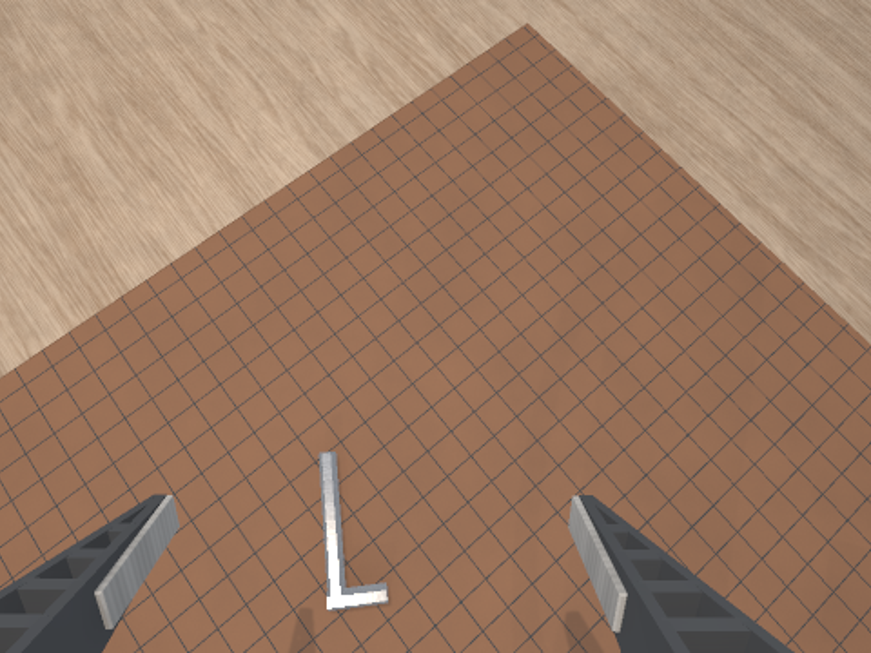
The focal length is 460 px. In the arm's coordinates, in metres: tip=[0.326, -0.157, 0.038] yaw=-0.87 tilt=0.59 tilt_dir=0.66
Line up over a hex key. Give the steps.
Hex key: at (334, 546)
Going straight down, the gripper lands at: (385, 481)
Error right in the picture ~ -0.022 m
Error up in the picture ~ -0.027 m
Picture right, in the arm's axes = (cos(yaw), sin(yaw)) = (cos(-0.87), sin(-0.87)) = (0.645, -0.764)
Picture up, in the arm's axes = (-sin(yaw), cos(yaw)) = (0.764, 0.645)
Move = error right * picture right + error up * picture up = -0.022 * (0.645, -0.764) + (-0.027) * (0.764, 0.645) = (-0.035, -0.001) m
Target = tip + move = (0.326, -0.157) + (-0.035, -0.001) = (0.291, -0.158) m
Distance to move = sqrt((-0.035)**2 + (-0.001)**2) = 0.035 m
Lined up to begin with (within 0.02 m)? 0.035 >= 0.02, so no
